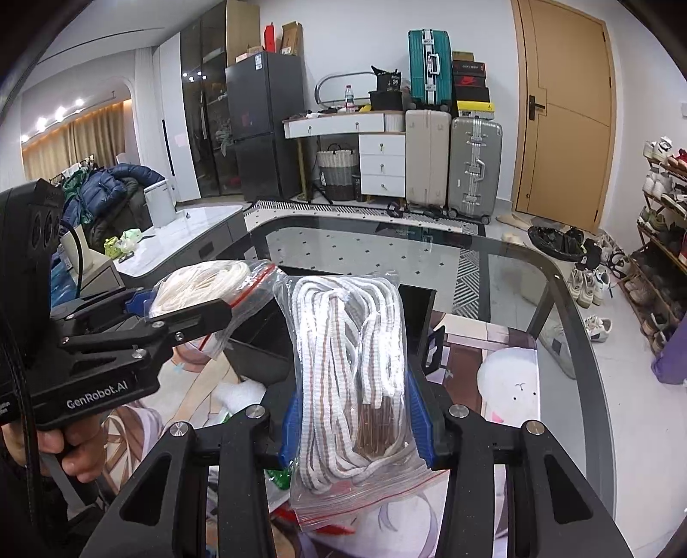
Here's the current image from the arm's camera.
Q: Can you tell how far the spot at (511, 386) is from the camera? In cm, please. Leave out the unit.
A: 23.2
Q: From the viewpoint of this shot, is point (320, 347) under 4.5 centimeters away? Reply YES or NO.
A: NO.
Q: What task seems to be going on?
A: Someone seems to be using hand-held grippers to pick up and sort bagged cords at a glass table.
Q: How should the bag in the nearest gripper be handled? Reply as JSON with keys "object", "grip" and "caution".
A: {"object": "clear zip bag of white cord", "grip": "squeeze gently from both sides around the bundled cord", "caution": "avoid tearing the thin plastic or letting the bag slip"}
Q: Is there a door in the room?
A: Yes, there is a closed light-brown door at the back right.
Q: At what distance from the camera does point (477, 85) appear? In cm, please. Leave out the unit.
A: 119.5
